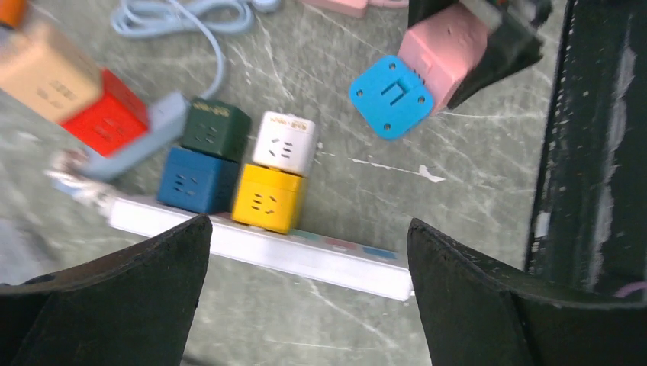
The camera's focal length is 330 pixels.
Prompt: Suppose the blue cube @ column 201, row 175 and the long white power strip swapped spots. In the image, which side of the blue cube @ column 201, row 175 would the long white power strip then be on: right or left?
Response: Left

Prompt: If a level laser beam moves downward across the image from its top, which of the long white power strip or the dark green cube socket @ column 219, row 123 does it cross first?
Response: The dark green cube socket

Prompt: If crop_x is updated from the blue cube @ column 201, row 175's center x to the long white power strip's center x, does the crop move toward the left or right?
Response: Right

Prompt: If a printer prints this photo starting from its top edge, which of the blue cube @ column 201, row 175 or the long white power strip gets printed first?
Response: The blue cube

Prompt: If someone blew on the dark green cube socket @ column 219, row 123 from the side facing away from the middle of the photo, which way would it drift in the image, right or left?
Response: Right

